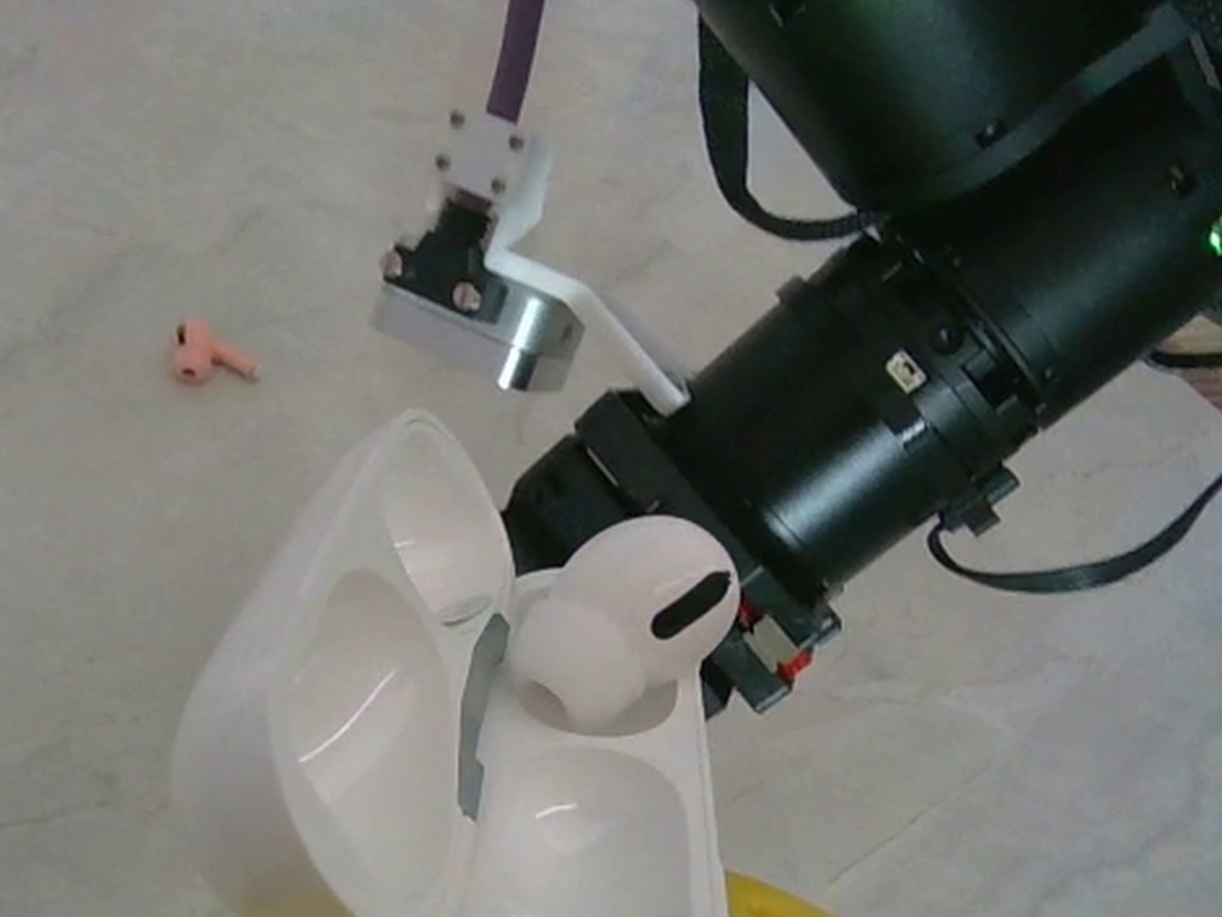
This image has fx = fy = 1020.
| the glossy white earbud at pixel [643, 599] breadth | 0.8 inches |
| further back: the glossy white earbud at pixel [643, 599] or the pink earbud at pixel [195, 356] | The pink earbud |
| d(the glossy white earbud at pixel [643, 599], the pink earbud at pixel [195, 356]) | 12.4 inches |
